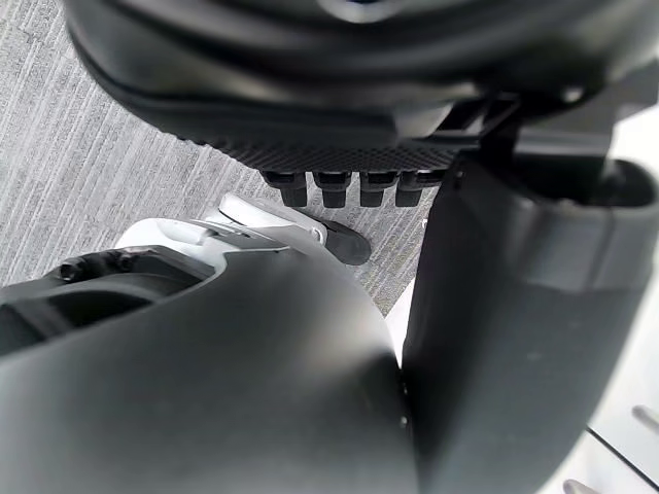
- the surface at 208,282 z-depth: 3.5in
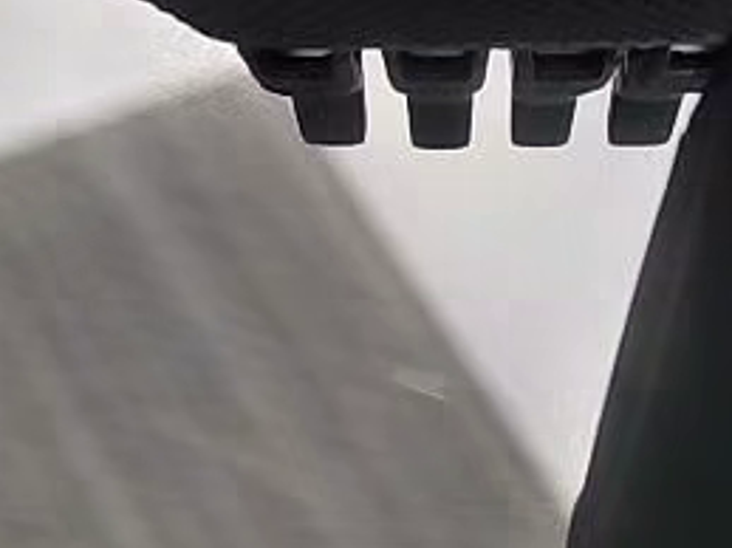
- the surface at 541,464 z-depth: 23.3in
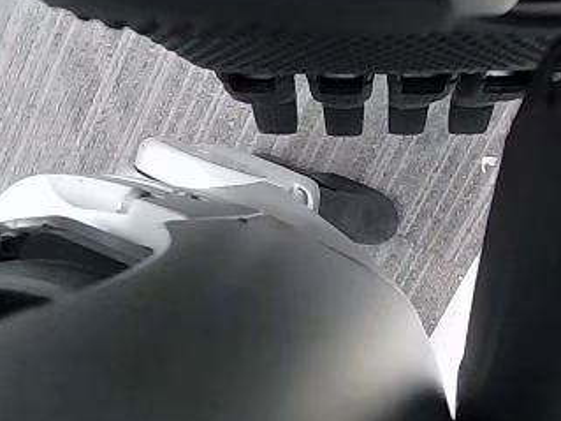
- the surface at 173,298 z-depth: 3.3in
